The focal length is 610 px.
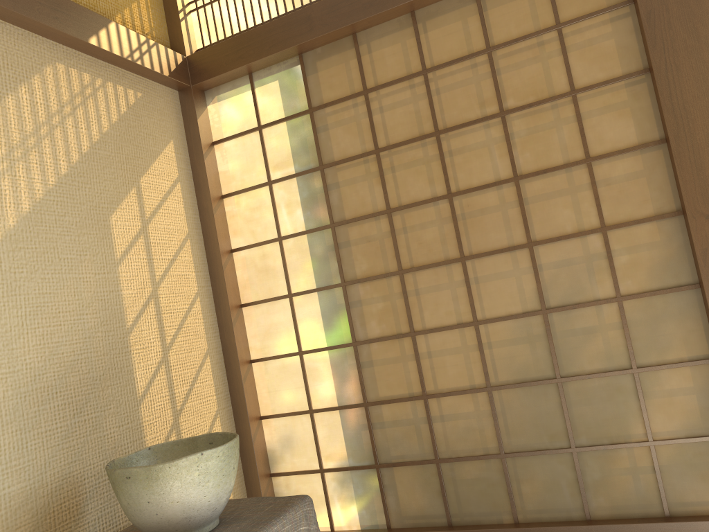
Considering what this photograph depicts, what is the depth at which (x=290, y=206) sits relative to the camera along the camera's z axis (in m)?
2.64

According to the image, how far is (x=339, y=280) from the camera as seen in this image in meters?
2.55

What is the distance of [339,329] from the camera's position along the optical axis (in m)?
2.55

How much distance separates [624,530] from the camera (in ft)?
6.85

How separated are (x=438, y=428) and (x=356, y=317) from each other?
545 mm

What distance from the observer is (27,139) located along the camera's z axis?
6.43ft

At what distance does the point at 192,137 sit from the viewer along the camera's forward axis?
2729 millimetres

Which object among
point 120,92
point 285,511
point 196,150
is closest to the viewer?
point 285,511

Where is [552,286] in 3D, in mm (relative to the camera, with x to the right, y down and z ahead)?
(719, 74, 2226)

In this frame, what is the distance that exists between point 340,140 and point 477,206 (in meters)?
0.64

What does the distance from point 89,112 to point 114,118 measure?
124 mm

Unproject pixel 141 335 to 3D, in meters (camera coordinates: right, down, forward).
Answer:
(-0.78, 0.25, 2.24)

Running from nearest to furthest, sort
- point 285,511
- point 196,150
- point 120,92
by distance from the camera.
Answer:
point 285,511, point 120,92, point 196,150

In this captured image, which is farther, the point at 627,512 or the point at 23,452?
the point at 627,512

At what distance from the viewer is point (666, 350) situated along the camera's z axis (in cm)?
208

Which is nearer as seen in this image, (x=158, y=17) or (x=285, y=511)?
(x=285, y=511)

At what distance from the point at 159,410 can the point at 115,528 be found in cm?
43

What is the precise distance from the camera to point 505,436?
2291mm

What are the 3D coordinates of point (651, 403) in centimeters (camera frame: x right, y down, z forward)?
(101, 47, 210)

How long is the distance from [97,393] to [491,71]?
5.91 feet

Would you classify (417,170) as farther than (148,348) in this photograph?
Yes

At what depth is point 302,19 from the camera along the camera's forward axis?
252cm

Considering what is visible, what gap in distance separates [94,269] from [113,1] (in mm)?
1146
